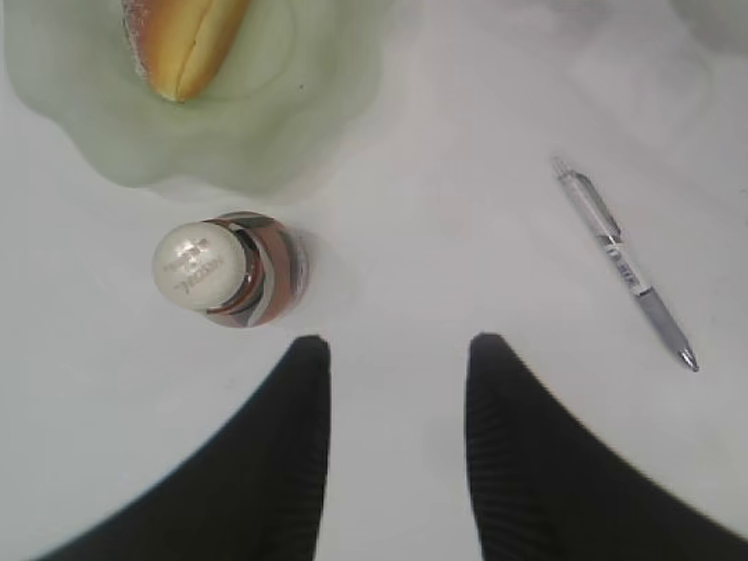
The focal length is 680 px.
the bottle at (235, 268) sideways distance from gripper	left: 2.3 in
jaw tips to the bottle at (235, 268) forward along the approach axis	5.0 in
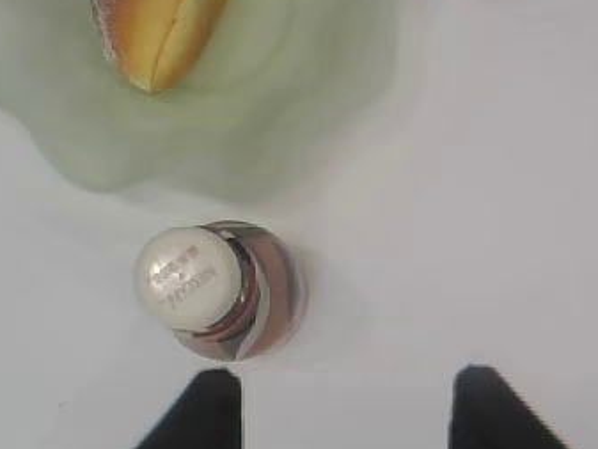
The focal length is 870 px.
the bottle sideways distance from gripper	left: 1.4 in
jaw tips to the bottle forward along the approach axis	5.5 in
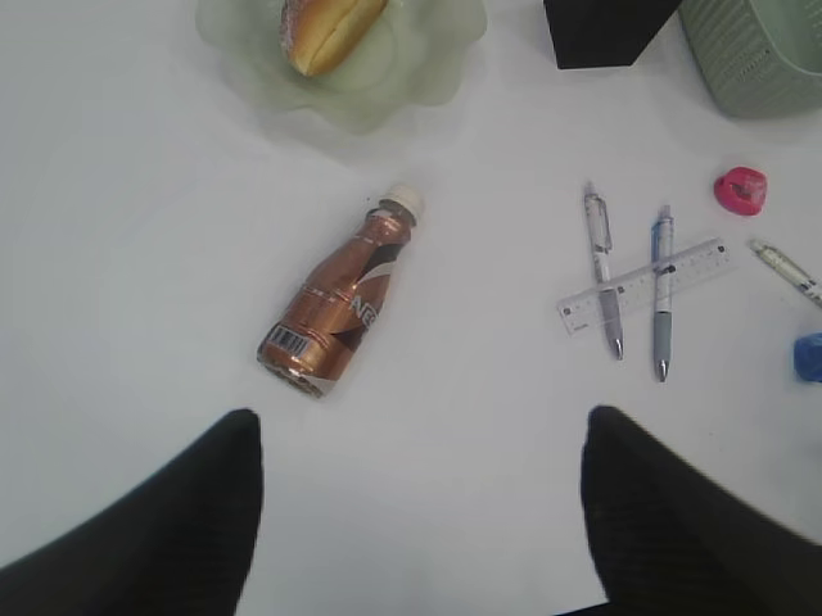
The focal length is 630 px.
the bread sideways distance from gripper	left: 2.9 in
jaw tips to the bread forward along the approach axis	16.1 in
